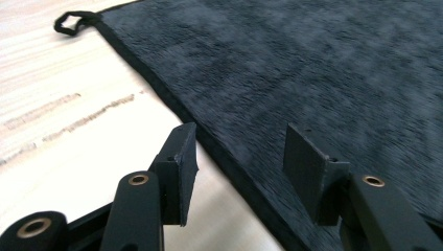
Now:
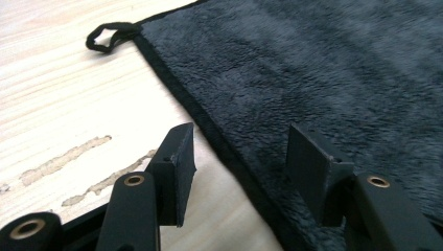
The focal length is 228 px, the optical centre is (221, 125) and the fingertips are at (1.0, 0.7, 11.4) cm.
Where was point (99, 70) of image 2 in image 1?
[67, 48]
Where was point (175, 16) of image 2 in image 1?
[129, 7]
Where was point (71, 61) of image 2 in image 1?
[41, 42]
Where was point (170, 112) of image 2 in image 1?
[127, 76]
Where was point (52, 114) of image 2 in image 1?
[28, 80]
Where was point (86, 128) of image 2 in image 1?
[58, 89]
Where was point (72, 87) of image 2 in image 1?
[44, 61]
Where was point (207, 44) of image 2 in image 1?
[156, 28]
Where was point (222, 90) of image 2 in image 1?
[167, 59]
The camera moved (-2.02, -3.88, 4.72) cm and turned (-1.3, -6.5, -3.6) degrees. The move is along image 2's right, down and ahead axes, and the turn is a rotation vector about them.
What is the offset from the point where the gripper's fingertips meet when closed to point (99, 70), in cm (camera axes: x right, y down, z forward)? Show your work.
Match in image 1: (67, 48)
Lens distortion: small
Without the rotation = (67, 48) rotated by (1.3, 6.5, 3.6) degrees = (106, 39)
Disparity in y = 39 - 70 = -31 px
Pixels from centre = 39 - 125 = -86 px
Depth = (focal length · move down - pixels from centre · move ahead) / disparity = (228 · (-3.88) - (-86) · 4.72) / (-31) = (-884.64 - (-405.92)) / (-31) = -478.72 / (-31) = 15.4 cm
Right of the camera = (x - centre x) · depth / focal length = (99 - 221) · 15.4 / 228 = -8.2 cm
Down from the camera = (y - centre y) · depth / focal length = (70 - 125) · 15.4 / 228 = -3.7 cm
Offset = (right, down, depth) - fingertips = (-8.2, -3.7, 15.4) - (1.0, 0.7, 11.4) = (-9.2, -4.4, 4.0) cm
Would closing now pinch that exact spot? no
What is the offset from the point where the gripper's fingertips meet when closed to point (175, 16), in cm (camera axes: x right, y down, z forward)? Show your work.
Match in image 1: (129, 7)
Lens distortion: small
Without the rotation = (129, 7) rotated by (1.3, 6.5, 3.6) degrees = (164, 0)
Disparity in y = 0 - 16 = -16 px
Pixels from centre = 0 - 125 = -125 px
Depth = (focal length · move down - pixels from centre · move ahead) / disparity = (228 · (-3.88) - (-125) · 4.72) / (-16) = (-884.64 - (-590)) / (-16) = -294.64 / (-16) = 18.4 cm
Right of the camera = (x - centre x) · depth / focal length = (175 - 221) · 18.4 / 228 = -3.7 cm
Down from the camera = (y - centre y) · depth / focal length = (16 - 125) · 18.4 / 228 = -8.8 cm
Offset = (right, down, depth) - fingertips = (-3.7, -8.8, 18.4) - (1.0, 0.7, 11.4) = (-4.7, -9.5, 7.0) cm
Would closing now pinch that exact spot? no
